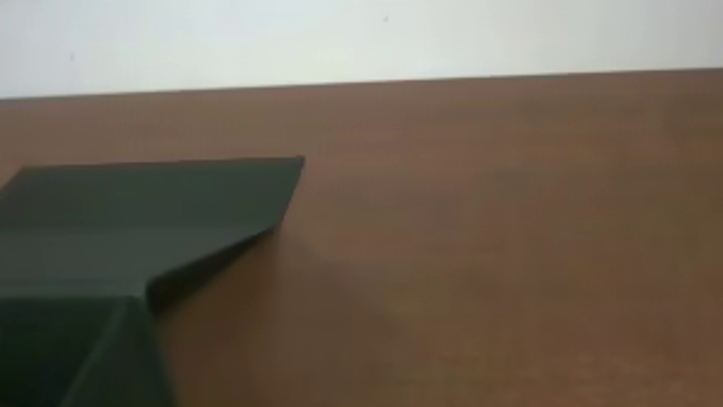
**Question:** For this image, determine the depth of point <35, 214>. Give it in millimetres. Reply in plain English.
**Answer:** The distance from the camera to point <35, 214> is 520 millimetres.

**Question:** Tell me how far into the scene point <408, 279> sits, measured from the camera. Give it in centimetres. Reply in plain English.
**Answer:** Relative to the camera, point <408, 279> sits at a depth of 42.6 centimetres.

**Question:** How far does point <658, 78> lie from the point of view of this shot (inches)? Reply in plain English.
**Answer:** Along the camera's viewing axis, point <658, 78> is 23.5 inches out.

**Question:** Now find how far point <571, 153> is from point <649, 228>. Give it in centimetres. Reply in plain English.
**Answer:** The distance separating point <649, 228> and point <571, 153> is roughly 9.4 centimetres.

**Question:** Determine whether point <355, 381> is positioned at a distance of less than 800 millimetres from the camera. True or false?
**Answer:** true

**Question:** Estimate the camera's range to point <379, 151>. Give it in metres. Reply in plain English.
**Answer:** From where the picture was taken, point <379, 151> is about 0.547 metres away.

